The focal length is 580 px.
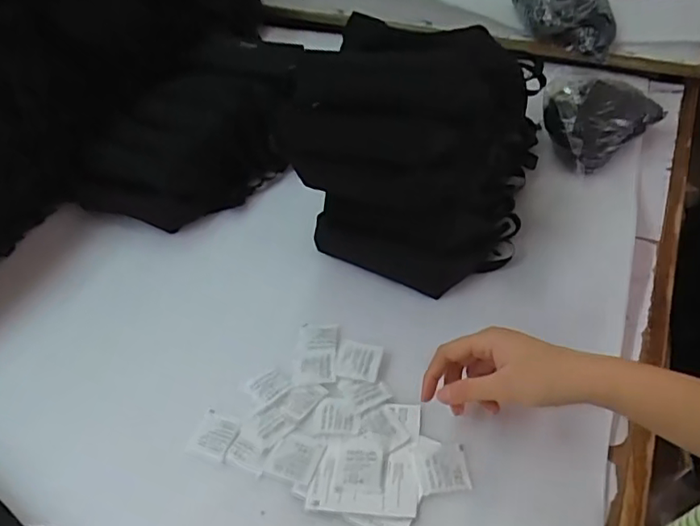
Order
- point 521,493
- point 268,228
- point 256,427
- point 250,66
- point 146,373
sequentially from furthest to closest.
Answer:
point 250,66, point 268,228, point 146,373, point 256,427, point 521,493

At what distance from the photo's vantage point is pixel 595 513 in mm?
450

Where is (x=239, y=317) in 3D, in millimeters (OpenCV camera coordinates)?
(-117, 57, 608)

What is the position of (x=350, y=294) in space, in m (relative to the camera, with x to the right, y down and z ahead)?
(0.000, 0.034, 0.615)

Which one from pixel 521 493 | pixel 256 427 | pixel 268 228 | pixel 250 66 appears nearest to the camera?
pixel 521 493

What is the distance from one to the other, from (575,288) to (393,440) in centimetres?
27.5

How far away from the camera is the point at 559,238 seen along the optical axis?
667mm

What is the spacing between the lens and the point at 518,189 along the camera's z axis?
68.8 cm

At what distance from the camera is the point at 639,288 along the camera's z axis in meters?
0.600

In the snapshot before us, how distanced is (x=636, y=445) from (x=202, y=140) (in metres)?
0.567

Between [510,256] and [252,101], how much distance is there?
367 mm

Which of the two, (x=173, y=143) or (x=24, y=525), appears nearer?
(x=24, y=525)

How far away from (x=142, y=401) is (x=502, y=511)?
1.099ft

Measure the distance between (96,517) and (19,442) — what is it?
0.365 feet

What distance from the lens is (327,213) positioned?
25.76 inches

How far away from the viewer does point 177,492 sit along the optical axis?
0.479 metres

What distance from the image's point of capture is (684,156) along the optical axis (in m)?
0.741

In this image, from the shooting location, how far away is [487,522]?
0.452m

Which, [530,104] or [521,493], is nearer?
[521,493]

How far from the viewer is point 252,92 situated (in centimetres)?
73.3

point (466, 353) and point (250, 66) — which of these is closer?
point (466, 353)

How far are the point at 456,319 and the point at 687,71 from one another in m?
0.529

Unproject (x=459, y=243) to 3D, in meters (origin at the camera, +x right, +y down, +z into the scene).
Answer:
(0.115, -0.021, 0.607)
